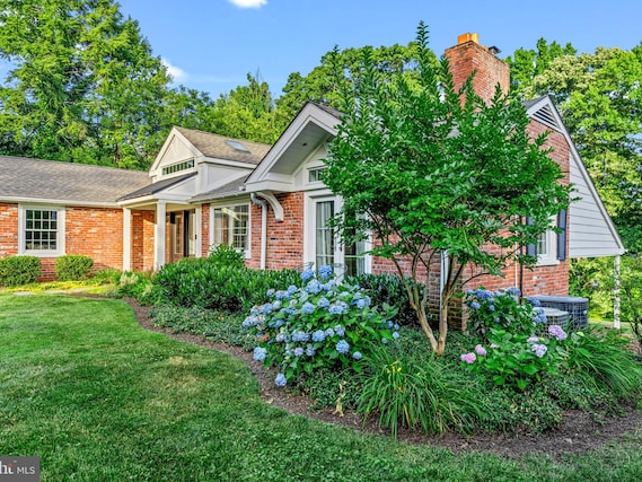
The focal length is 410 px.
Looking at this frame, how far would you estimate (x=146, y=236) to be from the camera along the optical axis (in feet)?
53.2

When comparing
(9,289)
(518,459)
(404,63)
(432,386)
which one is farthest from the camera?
(404,63)

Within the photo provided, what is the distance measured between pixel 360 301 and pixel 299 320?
2.16ft

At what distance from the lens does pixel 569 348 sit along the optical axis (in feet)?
14.0

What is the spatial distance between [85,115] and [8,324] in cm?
2581

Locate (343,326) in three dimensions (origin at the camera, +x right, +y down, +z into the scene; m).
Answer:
(0.22, 0.82, 3.95)

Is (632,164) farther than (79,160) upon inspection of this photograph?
No

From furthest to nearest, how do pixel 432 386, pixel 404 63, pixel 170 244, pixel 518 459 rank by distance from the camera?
pixel 404 63 → pixel 170 244 → pixel 432 386 → pixel 518 459

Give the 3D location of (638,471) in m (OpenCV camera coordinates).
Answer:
(2.10, 1.52, 2.72)

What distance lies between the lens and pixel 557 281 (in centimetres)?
872

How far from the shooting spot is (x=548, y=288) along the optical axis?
8333 mm

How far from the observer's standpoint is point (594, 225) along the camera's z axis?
10.4 m

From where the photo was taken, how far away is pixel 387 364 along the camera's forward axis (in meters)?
3.81

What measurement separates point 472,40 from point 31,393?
8124mm

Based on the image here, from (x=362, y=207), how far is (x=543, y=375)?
2.32 meters

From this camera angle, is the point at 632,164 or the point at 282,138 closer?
the point at 282,138

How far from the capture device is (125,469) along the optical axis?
271 centimetres

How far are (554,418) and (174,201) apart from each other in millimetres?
12168

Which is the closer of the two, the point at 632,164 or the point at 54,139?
the point at 632,164

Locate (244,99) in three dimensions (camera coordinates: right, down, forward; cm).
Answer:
(-643, -1181, 3456)

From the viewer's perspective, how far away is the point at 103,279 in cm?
1376

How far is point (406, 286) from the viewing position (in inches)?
175

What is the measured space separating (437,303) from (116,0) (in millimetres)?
34191
